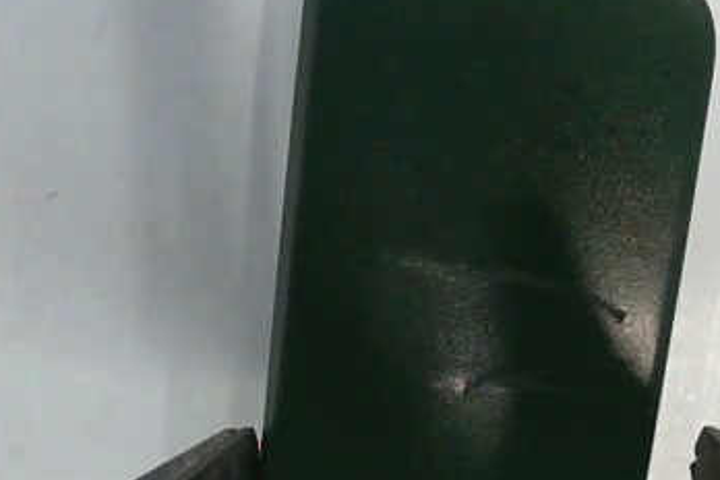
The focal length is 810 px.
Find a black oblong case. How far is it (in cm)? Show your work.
Location: (505, 85)
Opposite edges: (271, 359), (658, 398)
Span in the image = sqrt((658 - 271)^2 + (398 - 359)^2) = 389 px
True span ≈ 6.9 cm
Distance from the camera = focal length * true span / span in the image = 810 * 6.9 / 389 = 14.4 cm
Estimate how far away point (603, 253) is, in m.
0.14
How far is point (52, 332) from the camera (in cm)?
16.1
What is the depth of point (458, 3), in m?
0.13
